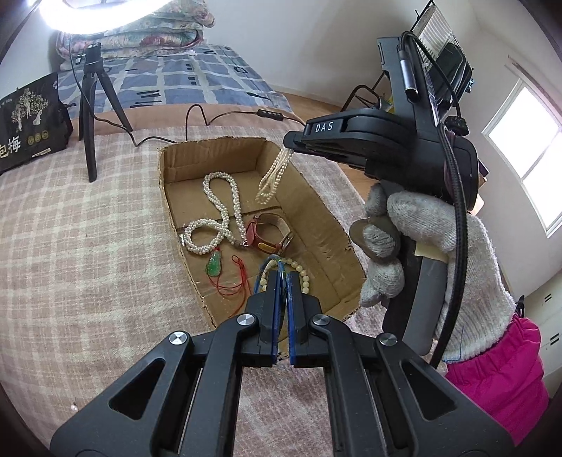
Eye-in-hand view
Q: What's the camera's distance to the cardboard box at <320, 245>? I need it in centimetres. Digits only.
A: 27.7
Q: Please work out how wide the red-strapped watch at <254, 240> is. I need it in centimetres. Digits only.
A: 5.2
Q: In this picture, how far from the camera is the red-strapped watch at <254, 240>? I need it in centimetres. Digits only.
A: 24.3
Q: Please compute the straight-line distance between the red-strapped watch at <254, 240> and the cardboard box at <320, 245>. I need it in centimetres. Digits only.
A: 8.8
